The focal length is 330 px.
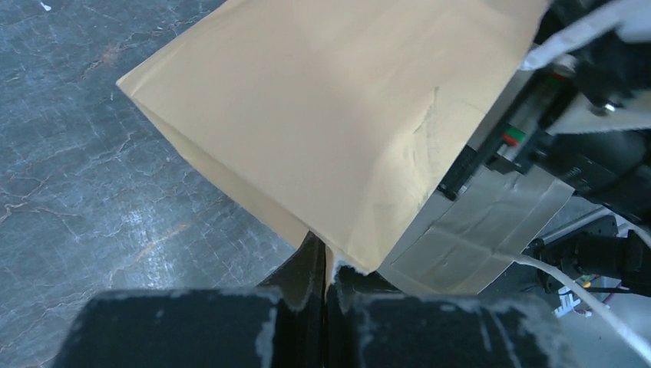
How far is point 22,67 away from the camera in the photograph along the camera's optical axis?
0.27m

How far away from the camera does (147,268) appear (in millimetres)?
304

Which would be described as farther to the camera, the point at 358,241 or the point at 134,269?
the point at 134,269

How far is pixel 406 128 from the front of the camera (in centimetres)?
10.0

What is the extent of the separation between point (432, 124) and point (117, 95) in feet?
1.00

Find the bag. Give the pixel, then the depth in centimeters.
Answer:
(322,115), 10.4 centimeters

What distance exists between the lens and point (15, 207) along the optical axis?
269 mm

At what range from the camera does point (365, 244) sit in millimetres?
93

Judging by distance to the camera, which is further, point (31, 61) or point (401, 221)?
point (31, 61)

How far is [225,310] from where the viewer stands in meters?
0.03

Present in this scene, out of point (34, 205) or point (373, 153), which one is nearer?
point (373, 153)

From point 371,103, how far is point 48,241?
313 millimetres

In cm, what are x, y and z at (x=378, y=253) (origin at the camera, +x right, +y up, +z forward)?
(1.3, -1.9, 9.2)

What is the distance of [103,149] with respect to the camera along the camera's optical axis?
11.52 inches

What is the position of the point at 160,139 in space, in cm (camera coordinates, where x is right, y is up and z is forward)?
(-16.0, 4.3, 31.1)

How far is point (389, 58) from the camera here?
0.350 feet

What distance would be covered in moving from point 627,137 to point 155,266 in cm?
34.5

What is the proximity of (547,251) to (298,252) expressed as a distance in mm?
535
